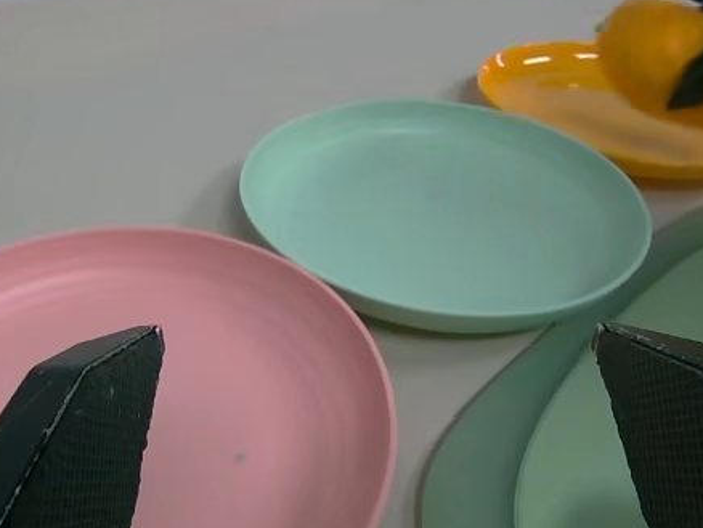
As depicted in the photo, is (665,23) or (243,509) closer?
(243,509)

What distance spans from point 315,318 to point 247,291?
0.033 metres

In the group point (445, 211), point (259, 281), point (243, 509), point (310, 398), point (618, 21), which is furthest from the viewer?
point (618, 21)

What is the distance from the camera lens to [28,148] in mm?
353

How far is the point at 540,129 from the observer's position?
0.362m

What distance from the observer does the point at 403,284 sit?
27.0 centimetres

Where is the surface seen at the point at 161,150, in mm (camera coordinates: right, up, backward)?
(-108, 64, -357)

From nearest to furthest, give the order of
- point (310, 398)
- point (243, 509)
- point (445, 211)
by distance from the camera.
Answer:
1. point (243, 509)
2. point (310, 398)
3. point (445, 211)

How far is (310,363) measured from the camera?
0.223 meters

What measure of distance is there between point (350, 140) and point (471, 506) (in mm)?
233

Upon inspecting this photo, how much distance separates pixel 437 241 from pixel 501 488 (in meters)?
0.134

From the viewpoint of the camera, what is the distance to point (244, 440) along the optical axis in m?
0.202

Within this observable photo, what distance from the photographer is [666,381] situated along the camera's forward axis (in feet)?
0.271

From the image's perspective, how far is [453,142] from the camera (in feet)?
1.222

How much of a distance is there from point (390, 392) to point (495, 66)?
0.326 meters

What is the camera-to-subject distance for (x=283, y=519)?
178 mm

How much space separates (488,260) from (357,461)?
13.4 centimetres

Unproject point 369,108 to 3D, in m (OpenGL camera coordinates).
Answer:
(0.010, 0.091, -0.376)

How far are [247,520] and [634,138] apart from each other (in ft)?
1.115

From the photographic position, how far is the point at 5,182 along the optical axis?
322 millimetres

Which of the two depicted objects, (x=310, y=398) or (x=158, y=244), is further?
(x=158, y=244)

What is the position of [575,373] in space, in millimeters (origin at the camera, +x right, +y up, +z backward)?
(82, -40, -235)

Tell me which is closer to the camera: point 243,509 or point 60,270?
point 243,509
